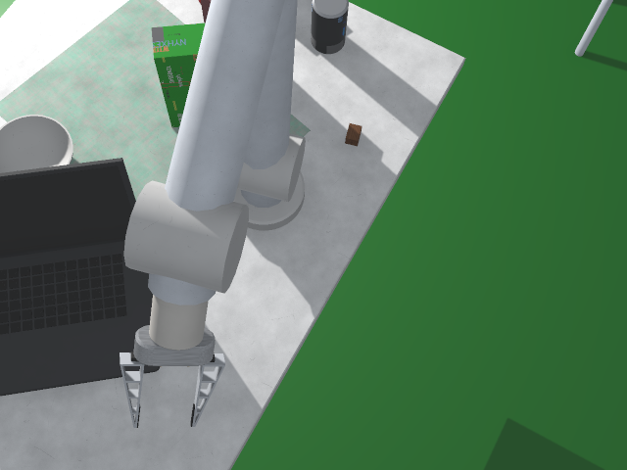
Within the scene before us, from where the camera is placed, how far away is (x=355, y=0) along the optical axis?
2.75m

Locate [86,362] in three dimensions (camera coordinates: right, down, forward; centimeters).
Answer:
(-36.7, 20.7, 140.9)

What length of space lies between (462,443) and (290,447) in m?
0.45

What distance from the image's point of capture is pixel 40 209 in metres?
1.38

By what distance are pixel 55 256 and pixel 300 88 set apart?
1.761ft

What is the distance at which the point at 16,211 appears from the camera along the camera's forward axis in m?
1.37

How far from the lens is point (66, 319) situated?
1.43 metres

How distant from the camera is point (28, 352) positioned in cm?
141.3

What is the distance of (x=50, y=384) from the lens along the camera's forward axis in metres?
1.39

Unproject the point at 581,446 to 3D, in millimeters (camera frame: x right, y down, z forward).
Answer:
(704, 557, 2244)

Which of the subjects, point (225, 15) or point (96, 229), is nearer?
point (225, 15)

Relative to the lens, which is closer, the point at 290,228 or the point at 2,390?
the point at 2,390

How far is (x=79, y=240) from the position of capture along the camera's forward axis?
4.805 ft

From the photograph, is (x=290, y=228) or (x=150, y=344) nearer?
(x=150, y=344)

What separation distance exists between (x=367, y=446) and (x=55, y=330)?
1.06 metres

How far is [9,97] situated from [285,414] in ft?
3.58

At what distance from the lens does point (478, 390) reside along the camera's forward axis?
2.29 m
